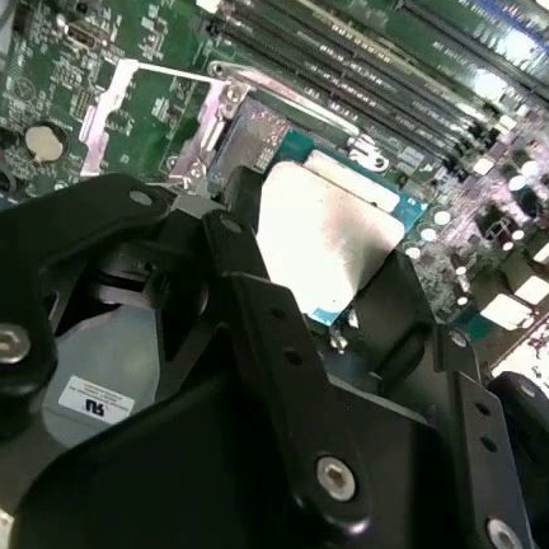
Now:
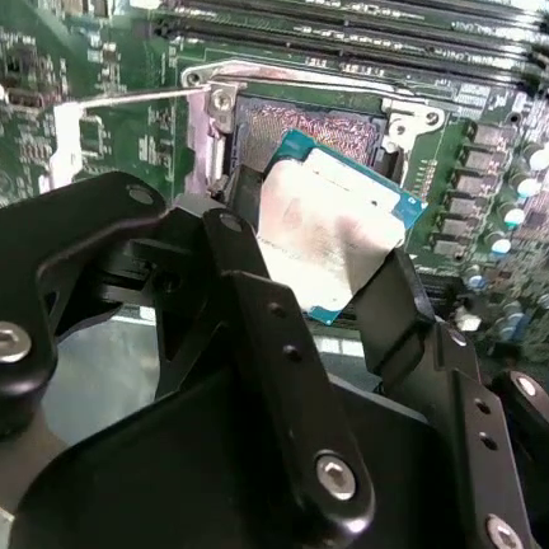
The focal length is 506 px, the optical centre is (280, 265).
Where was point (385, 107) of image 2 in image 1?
[350, 143]
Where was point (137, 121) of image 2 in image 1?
[161, 84]
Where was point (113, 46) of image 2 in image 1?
[165, 22]
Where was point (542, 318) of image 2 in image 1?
hidden
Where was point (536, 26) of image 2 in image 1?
[466, 126]
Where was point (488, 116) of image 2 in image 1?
[417, 175]
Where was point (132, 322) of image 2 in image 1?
hidden
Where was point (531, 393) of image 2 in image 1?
on the gripper
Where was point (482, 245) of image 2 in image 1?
hidden
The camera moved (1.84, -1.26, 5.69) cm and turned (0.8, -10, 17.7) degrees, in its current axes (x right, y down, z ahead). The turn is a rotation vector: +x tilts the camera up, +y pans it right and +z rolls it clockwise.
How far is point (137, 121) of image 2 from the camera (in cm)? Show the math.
Match in image 1: (161, 84)
Lens distortion: small
Without the rotation = (161, 84) rotated by (-0.8, 10, -17.7) degrees = (204, 127)
Shift in x = 204 - 137 = 67 px
Pixels from centre = 204 - 280 = -76 px
Depth = (focal length · move right - pixels from centre · move ahead) / shift = (506 · 1.84 - (-76) · 5.69) / 67 = (931.04 - (-432.44)) / 67 = 1363.48 / 67 = 20.4 cm
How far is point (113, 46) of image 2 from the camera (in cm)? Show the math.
Match in image 1: (165, 22)
Lens distortion: small
Without the rotation = (165, 22) rotated by (-0.8, 10, -17.7) degrees = (190, 70)
Shift in x = 190 - 113 = 77 px
Pixels from centre = 190 - 280 = -90 px
Depth = (focal length · move right - pixels from centre · move ahead) / shift = (506 · 1.84 - (-90) · 5.69) / 77 = (931.04 - (-512.1)) / 77 = 1443.14 / 77 = 18.7 cm
